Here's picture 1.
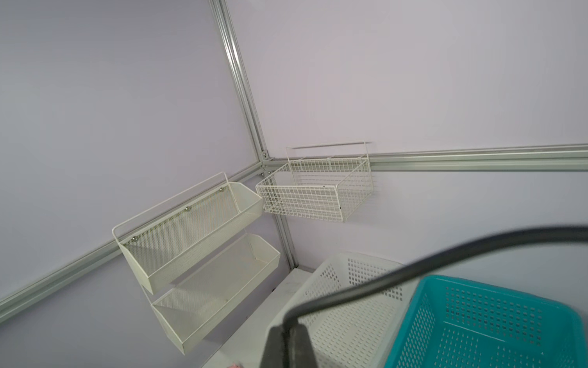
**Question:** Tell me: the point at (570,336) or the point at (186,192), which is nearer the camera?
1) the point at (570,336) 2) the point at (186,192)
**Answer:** 1

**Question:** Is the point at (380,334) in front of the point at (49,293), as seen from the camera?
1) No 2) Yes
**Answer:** 1

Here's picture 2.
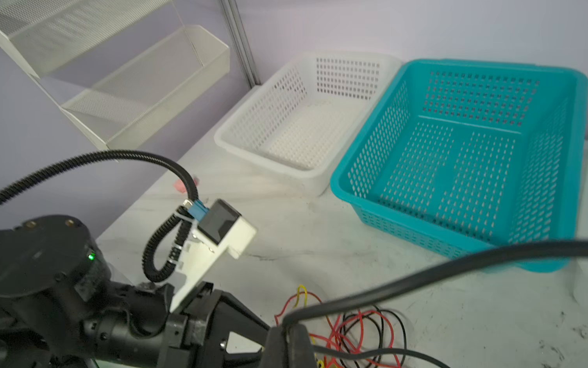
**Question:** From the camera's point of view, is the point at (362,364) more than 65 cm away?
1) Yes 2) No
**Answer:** 2

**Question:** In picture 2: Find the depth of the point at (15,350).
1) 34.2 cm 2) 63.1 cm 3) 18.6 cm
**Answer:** 3

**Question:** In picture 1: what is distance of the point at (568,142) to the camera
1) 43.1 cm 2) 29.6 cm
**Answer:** 1

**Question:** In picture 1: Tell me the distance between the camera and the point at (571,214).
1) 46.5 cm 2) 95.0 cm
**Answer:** 1

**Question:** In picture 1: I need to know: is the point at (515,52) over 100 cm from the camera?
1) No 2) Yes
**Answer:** 1

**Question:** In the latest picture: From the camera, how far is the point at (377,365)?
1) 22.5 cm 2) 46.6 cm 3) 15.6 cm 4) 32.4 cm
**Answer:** 4

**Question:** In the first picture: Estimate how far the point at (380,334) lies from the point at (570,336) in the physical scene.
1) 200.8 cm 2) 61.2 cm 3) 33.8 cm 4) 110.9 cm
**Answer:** 3

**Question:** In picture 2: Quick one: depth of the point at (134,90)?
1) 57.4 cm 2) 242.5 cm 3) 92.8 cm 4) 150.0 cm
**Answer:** 1

